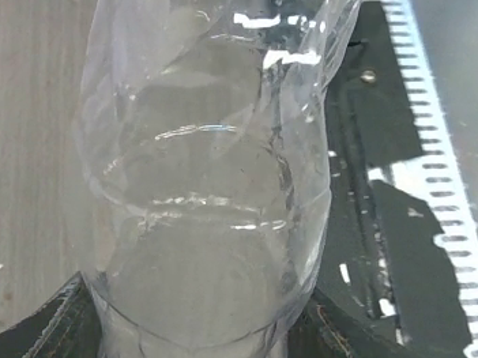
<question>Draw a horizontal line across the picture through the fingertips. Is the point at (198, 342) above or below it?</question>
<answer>Below</answer>
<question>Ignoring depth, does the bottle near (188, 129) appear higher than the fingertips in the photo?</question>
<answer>Yes</answer>
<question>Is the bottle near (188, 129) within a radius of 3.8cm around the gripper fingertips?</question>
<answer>No</answer>
